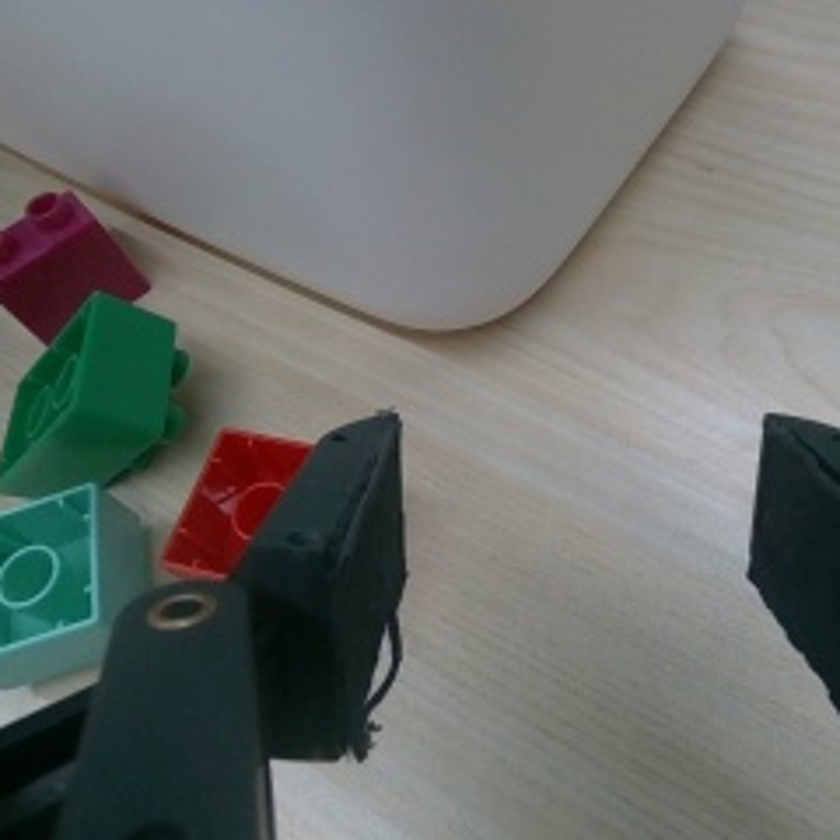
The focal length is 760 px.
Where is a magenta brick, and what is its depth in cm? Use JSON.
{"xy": [47, 260], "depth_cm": 19.1}
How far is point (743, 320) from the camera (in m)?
0.191
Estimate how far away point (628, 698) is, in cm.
14.9
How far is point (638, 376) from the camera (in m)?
0.186
